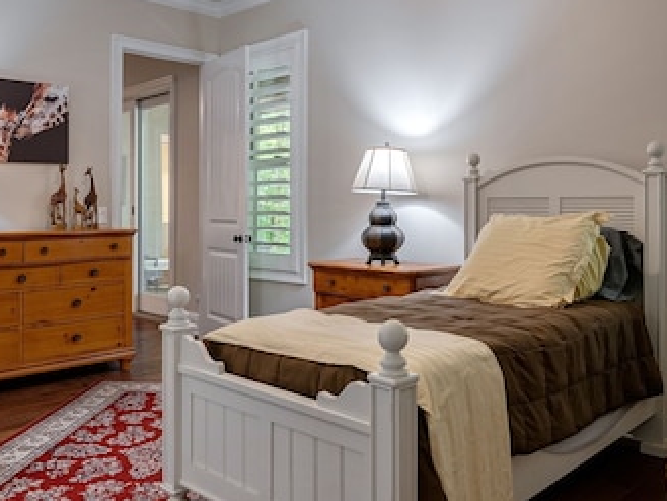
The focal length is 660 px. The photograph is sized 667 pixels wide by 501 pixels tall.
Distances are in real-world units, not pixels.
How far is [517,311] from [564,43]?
156 centimetres

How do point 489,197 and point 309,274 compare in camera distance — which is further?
point 309,274

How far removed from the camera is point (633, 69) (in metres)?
3.08

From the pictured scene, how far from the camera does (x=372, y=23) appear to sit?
13.8 ft

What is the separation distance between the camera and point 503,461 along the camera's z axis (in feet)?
6.24

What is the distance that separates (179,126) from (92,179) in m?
1.55

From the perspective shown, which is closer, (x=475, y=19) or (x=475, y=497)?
(x=475, y=497)

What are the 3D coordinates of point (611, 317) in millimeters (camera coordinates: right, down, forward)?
(1076, 252, 2628)

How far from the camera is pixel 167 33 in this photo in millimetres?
5034

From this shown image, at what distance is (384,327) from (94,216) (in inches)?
133

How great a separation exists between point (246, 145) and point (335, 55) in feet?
3.20

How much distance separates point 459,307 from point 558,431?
2.02ft

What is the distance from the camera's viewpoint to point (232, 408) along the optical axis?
2095 mm

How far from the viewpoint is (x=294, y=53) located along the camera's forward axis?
467 centimetres

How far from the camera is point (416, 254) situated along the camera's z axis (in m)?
4.10

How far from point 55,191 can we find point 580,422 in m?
3.60

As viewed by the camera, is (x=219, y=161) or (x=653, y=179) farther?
(x=219, y=161)

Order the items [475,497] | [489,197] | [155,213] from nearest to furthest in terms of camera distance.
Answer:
[475,497], [489,197], [155,213]

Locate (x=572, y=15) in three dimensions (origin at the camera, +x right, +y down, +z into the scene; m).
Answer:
(1.20, -1.18, 3.26)

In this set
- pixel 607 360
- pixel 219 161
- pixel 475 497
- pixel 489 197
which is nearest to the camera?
pixel 475 497

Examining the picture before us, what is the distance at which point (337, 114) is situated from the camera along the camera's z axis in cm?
446

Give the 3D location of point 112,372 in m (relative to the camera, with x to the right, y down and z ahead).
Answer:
(-1.45, 0.79, 4.39)

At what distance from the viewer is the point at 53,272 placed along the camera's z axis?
13.0 feet
